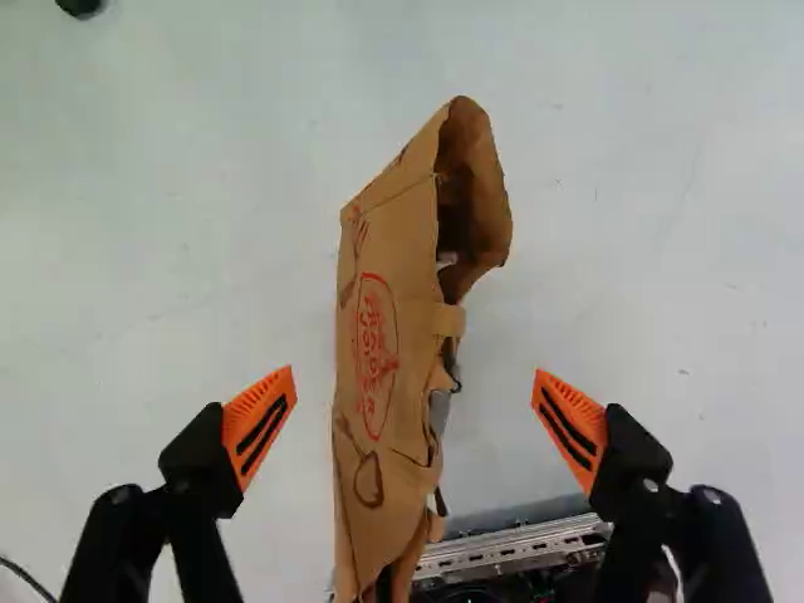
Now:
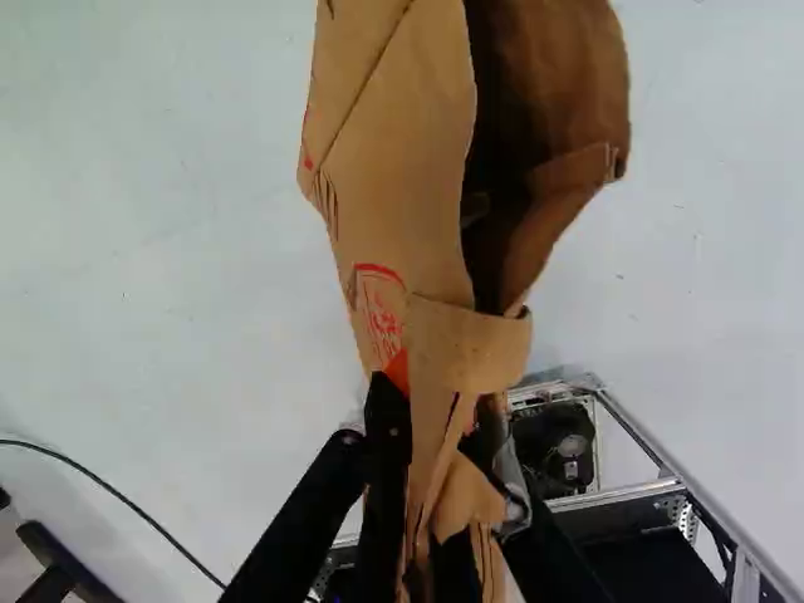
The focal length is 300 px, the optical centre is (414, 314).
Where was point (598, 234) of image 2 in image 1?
[653, 323]
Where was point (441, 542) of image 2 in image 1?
on the gripper
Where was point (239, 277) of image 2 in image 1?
[232, 368]
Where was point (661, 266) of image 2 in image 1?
[732, 360]
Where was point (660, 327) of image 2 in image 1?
[738, 433]
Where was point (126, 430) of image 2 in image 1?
hidden
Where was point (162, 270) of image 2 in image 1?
[148, 360]
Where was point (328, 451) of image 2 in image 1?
on the gripper
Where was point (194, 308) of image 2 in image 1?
[177, 403]
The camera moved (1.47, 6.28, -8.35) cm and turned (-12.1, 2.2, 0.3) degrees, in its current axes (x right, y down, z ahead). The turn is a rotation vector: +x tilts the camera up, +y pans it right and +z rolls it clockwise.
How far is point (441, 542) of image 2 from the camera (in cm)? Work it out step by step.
In image 1: it moves with the camera, so can't triangulate
Depth by eye ≈ 8.8 cm
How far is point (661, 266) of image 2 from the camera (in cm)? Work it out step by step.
In image 1: (732, 360)
Lens distortion: too large to triangulate
Depth by eye ≈ 58.7 cm
